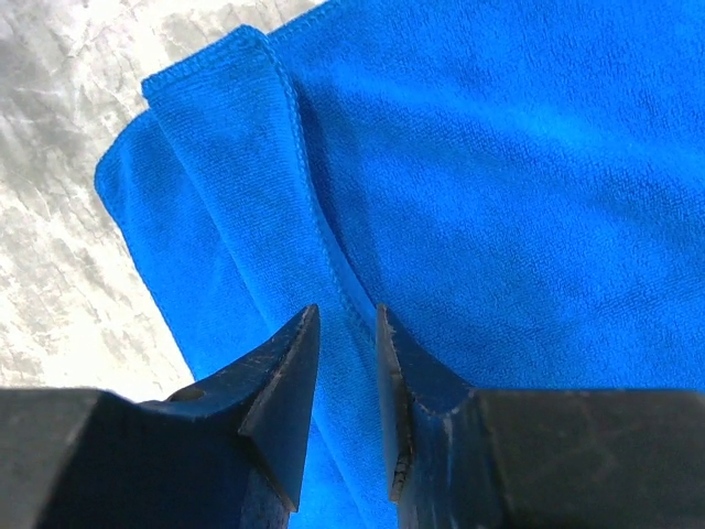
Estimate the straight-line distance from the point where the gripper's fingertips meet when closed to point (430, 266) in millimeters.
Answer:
38

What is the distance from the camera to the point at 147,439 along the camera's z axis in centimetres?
4.1

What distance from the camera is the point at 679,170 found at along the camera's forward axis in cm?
13.6

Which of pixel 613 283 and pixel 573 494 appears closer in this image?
pixel 573 494

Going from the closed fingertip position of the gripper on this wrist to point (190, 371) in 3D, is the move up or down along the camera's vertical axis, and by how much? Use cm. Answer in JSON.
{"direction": "down", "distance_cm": 3.4}

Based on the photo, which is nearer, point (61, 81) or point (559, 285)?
point (559, 285)

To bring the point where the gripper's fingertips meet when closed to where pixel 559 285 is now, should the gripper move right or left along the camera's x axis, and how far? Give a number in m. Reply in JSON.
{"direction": "right", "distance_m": 0.076}

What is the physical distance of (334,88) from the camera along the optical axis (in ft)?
0.505

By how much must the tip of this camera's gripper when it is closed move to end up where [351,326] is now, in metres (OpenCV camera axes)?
(0.002, 0.006, 0.018)

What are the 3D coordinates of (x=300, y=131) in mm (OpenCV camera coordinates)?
(-20, -44, 146)

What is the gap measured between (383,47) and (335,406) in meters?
0.136

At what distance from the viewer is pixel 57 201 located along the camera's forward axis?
0.657ft

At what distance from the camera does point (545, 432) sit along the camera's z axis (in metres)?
0.032

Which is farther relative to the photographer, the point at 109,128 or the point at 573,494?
the point at 109,128

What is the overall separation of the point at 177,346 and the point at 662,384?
201mm

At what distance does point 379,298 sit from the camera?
17.1 centimetres

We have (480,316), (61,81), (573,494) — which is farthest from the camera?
(61,81)

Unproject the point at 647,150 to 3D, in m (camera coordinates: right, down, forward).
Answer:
(0.092, -0.036, 0.137)

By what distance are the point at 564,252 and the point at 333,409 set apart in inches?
4.18

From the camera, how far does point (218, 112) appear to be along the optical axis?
143 mm

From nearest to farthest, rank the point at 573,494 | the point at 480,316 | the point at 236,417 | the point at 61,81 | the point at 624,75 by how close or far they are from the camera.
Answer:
the point at 573,494 < the point at 236,417 < the point at 624,75 < the point at 480,316 < the point at 61,81

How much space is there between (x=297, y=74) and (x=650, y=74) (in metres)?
0.116

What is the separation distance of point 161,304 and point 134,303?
17 millimetres

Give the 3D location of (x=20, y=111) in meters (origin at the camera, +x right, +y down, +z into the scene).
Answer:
(-0.154, -0.068, 0.193)

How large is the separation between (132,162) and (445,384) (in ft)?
0.540

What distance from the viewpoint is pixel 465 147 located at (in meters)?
0.150

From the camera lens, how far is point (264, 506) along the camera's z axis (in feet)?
0.254
